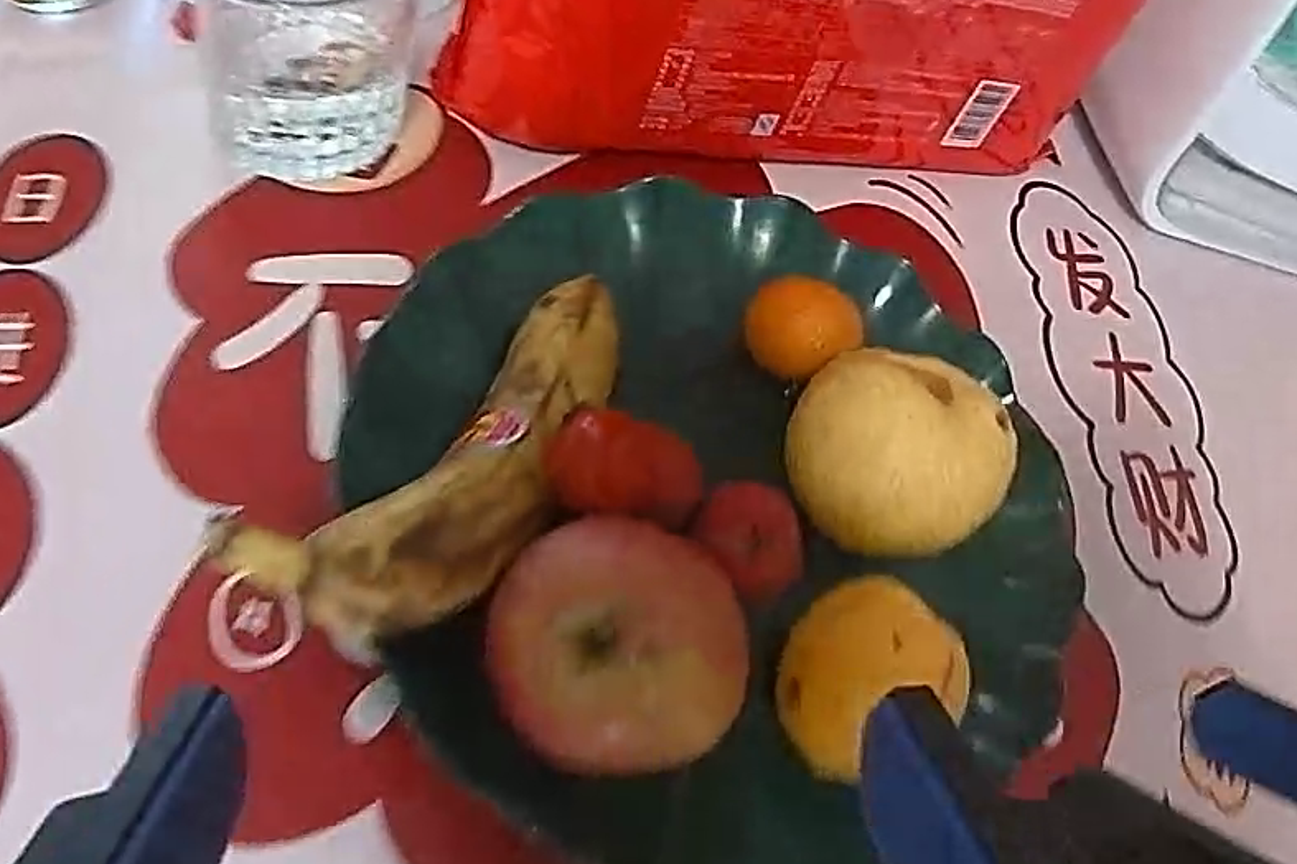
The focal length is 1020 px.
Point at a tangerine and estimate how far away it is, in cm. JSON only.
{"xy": [803, 324], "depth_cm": 31.5}
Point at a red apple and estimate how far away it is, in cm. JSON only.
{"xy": [617, 642], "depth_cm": 22.9}
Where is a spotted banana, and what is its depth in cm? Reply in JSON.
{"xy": [480, 459], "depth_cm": 26.4}
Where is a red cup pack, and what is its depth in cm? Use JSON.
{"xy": [811, 14], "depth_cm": 32.4}
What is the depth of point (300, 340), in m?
0.323
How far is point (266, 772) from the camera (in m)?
0.255
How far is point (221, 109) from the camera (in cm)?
33.4
